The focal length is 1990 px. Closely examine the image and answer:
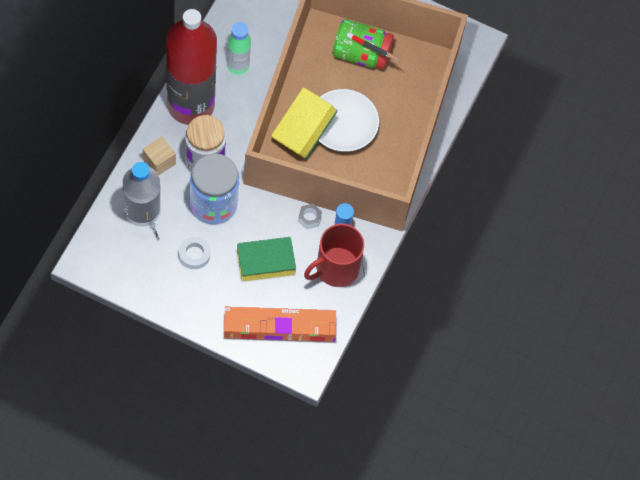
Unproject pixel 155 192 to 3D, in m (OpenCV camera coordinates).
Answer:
(-0.285, -0.082, 3.452)

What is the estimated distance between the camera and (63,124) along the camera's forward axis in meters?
3.889

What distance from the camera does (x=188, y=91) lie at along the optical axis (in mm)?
3523

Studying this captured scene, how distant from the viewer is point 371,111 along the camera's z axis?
11.958 feet

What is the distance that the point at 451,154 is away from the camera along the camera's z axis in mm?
4342

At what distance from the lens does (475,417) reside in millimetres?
4095

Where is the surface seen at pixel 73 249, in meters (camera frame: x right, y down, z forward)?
(-0.436, 0.017, 3.522)

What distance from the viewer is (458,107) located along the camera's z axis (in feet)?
12.107

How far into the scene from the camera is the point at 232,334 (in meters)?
3.454

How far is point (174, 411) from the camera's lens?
4058 millimetres

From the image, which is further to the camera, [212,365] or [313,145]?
[212,365]

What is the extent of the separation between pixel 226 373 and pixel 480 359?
20.86 inches

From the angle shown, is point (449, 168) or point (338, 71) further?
point (449, 168)

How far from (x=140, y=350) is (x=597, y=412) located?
95.3 cm

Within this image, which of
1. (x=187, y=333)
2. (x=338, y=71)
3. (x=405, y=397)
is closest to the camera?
(x=187, y=333)

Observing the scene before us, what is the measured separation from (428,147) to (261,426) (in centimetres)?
75.9

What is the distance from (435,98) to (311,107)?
25.5 centimetres
